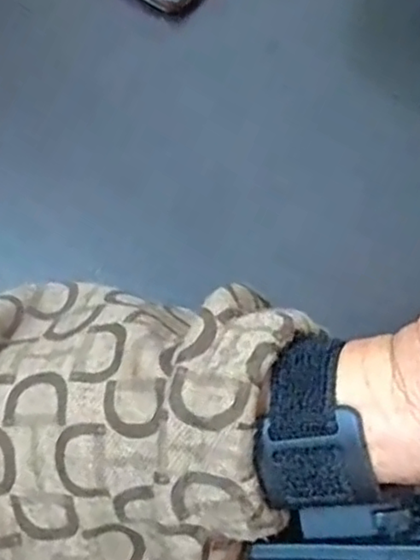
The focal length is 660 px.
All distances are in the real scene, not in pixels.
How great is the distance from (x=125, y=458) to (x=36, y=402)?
0.04 m

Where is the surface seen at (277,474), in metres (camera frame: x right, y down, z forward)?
(0.021, 0.059, 0.203)

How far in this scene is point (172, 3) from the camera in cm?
37.0

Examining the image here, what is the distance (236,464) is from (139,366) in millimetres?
50

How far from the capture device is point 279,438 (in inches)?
7.93

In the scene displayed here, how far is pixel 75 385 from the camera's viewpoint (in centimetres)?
23.1

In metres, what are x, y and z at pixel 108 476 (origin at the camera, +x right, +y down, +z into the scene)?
(-0.033, 0.065, 0.222)

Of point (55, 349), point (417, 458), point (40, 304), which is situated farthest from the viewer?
point (40, 304)

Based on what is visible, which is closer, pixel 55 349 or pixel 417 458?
pixel 417 458

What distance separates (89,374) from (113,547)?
0.202ft

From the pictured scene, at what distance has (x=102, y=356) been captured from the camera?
0.775ft

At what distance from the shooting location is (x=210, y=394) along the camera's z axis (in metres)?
0.20

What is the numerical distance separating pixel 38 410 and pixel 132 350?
38 mm

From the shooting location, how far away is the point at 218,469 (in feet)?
0.65

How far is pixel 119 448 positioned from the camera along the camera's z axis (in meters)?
0.22

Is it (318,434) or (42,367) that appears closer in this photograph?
(318,434)

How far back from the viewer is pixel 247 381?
0.20 m

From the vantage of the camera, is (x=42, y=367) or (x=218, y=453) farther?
(x=42, y=367)

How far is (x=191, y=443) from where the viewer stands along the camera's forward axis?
8.03 inches

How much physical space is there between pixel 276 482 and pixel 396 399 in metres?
0.04

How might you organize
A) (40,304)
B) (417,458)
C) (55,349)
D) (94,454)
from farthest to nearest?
(40,304), (55,349), (94,454), (417,458)

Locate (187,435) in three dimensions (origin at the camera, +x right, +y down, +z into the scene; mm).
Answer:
(-7, 47, 204)
